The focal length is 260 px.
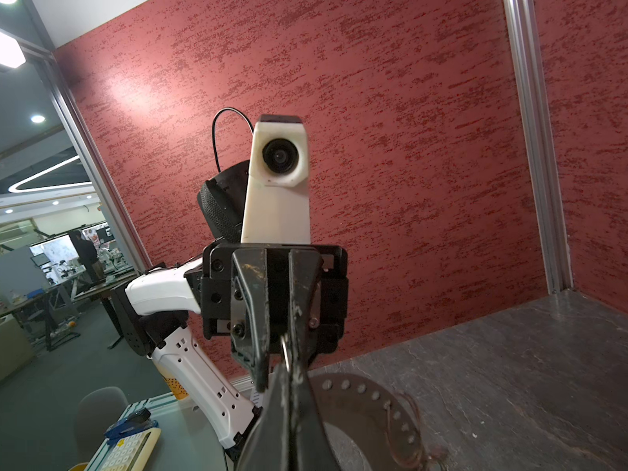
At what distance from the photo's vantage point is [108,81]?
1.892 feet

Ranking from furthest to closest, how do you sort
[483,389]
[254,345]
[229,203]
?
[483,389] → [229,203] → [254,345]

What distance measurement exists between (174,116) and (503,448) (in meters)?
0.880

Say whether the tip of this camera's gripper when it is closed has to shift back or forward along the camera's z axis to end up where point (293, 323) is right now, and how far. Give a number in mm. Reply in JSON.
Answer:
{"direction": "forward", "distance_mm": 20}

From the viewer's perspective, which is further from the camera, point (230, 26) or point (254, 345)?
point (230, 26)

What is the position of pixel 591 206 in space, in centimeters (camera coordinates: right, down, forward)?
(58.5, -5.9, 63.0)

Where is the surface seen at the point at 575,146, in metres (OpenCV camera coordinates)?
(0.542, -0.176, 0.613)

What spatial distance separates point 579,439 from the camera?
1.465 ft

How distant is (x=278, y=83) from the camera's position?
0.607m

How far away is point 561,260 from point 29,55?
4.341ft

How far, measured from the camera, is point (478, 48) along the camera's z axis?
62.4 centimetres

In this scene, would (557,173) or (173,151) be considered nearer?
(173,151)

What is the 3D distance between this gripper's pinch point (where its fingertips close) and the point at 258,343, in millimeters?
17

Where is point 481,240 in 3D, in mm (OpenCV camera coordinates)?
(428, 10, 737)

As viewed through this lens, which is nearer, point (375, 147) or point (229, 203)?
point (229, 203)

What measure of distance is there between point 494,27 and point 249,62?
548 mm

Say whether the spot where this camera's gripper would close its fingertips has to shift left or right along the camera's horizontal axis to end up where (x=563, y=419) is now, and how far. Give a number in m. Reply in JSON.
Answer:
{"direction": "right", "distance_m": 0.405}

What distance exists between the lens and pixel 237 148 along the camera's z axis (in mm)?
636

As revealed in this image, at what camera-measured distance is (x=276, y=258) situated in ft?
0.569

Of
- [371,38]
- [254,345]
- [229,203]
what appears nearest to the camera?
[254,345]

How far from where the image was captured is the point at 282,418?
69 mm

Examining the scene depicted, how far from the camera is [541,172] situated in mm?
681

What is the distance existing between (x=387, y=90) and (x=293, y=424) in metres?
0.690

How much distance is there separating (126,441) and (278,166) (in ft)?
2.856

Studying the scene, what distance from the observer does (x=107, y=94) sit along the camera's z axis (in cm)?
58.3

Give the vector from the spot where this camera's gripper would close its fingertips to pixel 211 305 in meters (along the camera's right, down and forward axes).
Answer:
(-0.062, -0.001, 0.087)

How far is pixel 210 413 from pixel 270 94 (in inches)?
24.33
